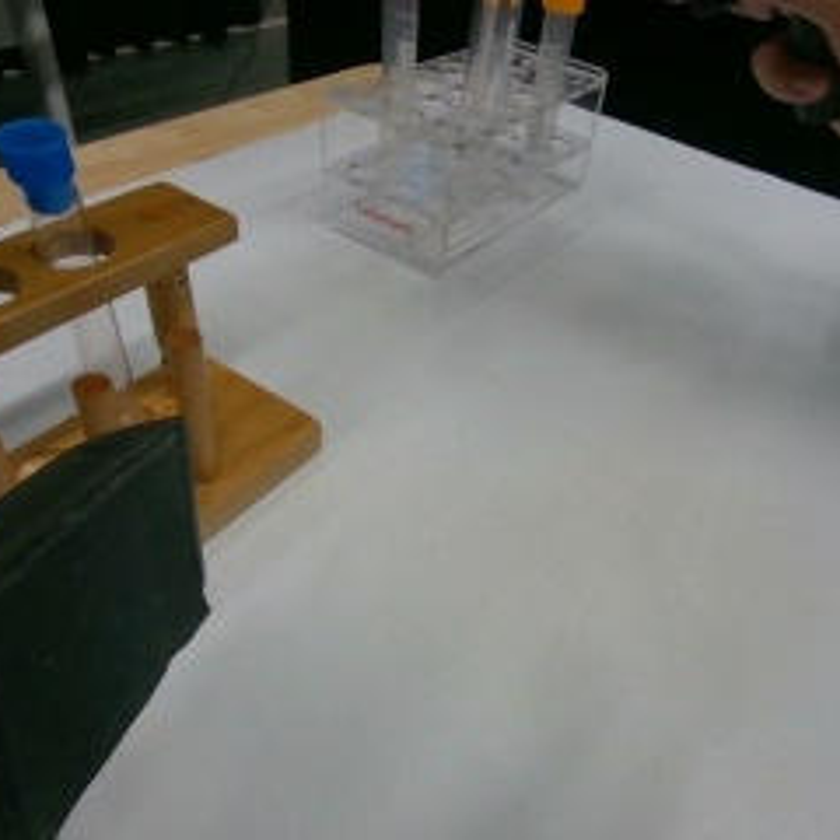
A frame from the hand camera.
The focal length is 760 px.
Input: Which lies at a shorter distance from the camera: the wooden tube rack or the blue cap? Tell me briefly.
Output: The blue cap is in front.
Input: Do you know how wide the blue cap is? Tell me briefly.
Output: 1.5 centimetres
